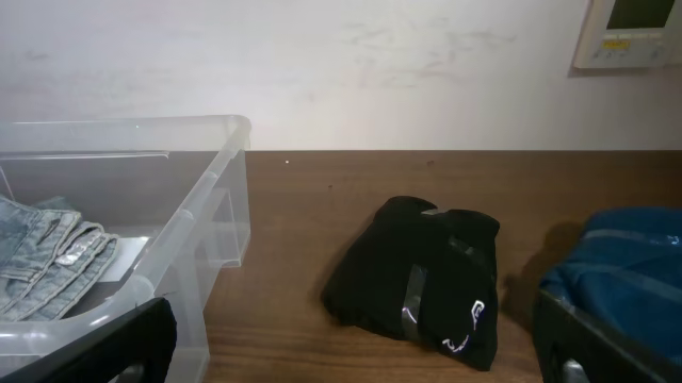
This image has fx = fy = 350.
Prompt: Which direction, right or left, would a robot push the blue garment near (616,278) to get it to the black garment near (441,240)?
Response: left

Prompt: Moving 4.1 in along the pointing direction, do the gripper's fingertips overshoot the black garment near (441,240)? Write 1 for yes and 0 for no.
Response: 0

